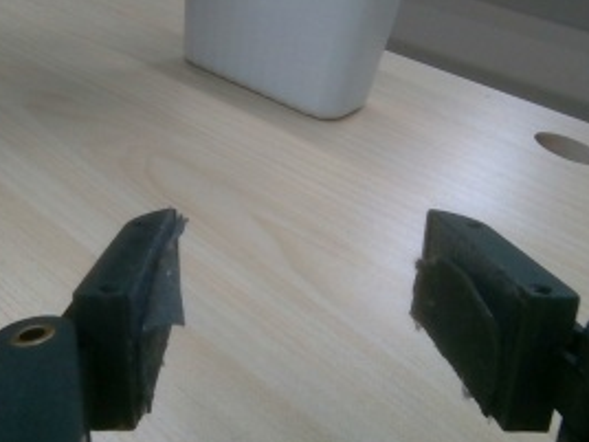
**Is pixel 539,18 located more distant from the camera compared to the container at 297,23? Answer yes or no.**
yes

